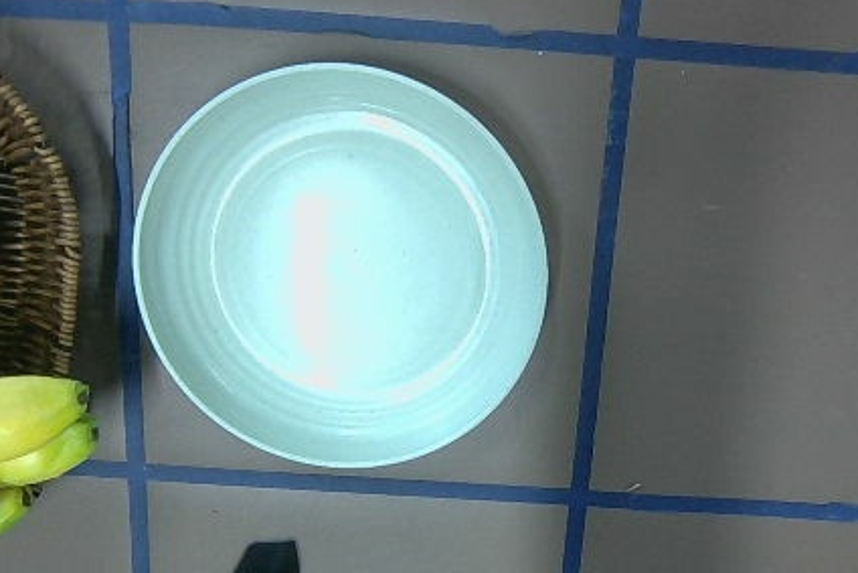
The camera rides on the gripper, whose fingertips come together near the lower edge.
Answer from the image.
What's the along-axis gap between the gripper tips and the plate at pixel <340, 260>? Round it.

About 31 centimetres.

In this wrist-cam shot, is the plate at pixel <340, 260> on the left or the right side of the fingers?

Left.

